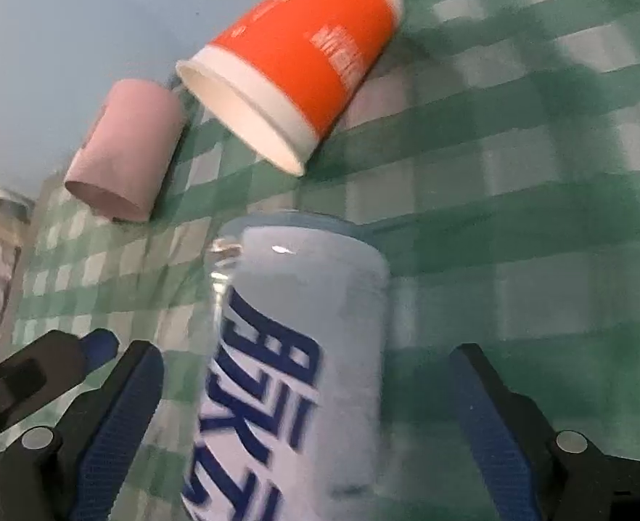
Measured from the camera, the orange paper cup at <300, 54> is 7.7 in away.
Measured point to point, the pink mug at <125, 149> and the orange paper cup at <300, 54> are 6.4 in apart.
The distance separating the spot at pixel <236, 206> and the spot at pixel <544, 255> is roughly 7.3 in.
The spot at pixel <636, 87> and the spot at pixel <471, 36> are 3.7 in apart.
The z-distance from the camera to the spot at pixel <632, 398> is 4.6 in.
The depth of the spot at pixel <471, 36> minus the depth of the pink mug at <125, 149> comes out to -3.4 in.
